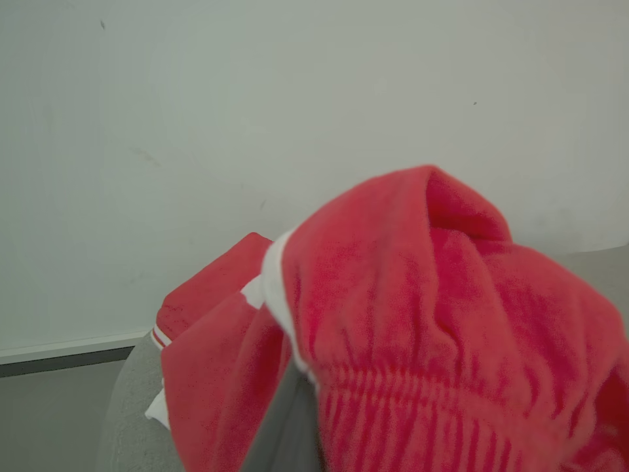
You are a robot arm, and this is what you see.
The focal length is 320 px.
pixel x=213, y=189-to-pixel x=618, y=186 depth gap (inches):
4.7
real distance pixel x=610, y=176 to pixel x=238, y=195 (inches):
30.7
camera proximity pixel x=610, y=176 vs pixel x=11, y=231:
pixel x=11, y=231
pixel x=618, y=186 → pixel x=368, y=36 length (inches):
26.2
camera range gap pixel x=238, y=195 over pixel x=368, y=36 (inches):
3.4
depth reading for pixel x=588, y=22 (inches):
18.5
